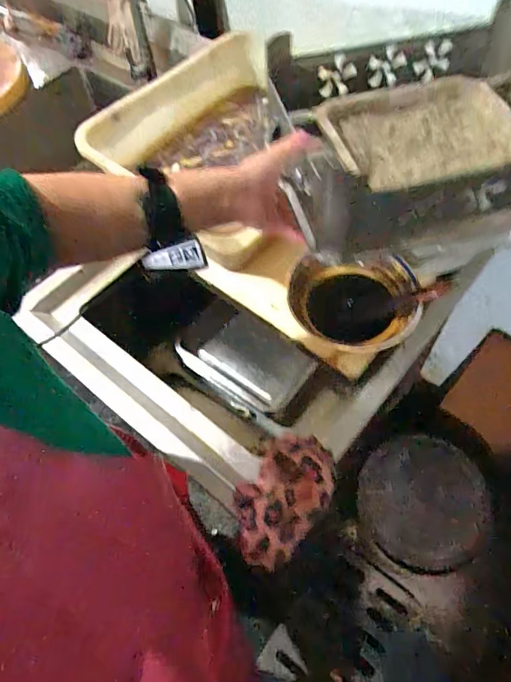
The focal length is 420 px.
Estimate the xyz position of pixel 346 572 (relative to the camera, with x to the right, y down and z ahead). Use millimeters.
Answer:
(273, 695, 1194)

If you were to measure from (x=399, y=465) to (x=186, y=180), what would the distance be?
97.6 cm

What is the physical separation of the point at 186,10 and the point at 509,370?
1170 millimetres

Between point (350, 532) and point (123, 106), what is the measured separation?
3.714 ft

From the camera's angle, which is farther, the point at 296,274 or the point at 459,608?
the point at 459,608

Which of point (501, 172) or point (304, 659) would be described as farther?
point (304, 659)

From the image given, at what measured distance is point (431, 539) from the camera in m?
1.035

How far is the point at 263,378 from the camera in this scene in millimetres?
906

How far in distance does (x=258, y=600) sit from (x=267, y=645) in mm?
117

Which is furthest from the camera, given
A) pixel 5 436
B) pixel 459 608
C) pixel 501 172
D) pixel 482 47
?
pixel 459 608

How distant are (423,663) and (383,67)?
136.8 centimetres

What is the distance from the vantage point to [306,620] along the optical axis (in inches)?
45.83

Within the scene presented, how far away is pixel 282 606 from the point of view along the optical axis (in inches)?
46.89

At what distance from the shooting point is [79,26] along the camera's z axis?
1.269 meters

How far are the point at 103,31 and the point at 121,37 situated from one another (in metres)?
0.079

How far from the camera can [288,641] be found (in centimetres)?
114.2

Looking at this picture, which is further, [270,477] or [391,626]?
[391,626]

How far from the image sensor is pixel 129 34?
113.5cm

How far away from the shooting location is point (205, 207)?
0.482 meters

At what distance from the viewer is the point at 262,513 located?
0.512 metres

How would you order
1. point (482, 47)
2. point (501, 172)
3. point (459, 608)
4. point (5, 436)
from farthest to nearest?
point (459, 608) > point (482, 47) > point (501, 172) > point (5, 436)

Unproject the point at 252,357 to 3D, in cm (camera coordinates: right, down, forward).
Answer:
(-0.5, 4.3, 92.4)

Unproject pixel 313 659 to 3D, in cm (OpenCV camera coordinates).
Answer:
(16.2, 88.5, 109.5)
